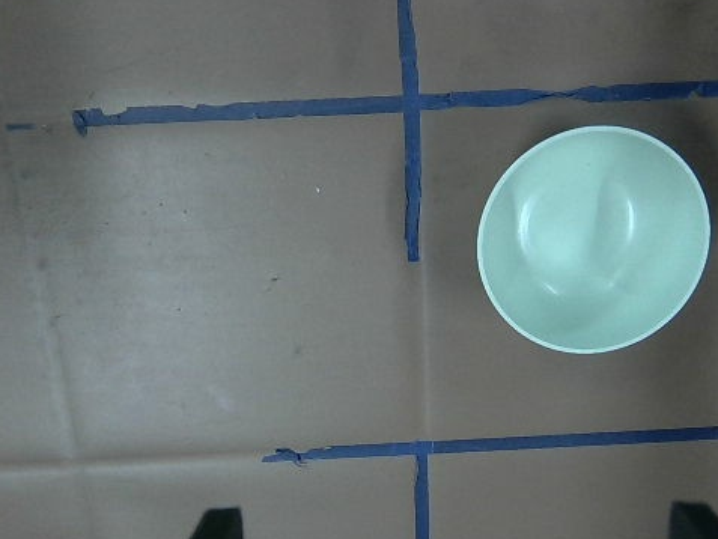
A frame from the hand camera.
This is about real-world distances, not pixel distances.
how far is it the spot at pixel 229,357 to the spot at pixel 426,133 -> 19.9 centimeters
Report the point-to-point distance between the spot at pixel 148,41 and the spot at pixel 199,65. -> 3.2 centimeters
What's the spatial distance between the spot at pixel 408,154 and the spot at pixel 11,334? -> 28.9 centimeters
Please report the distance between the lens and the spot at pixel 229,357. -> 47.7 centimeters
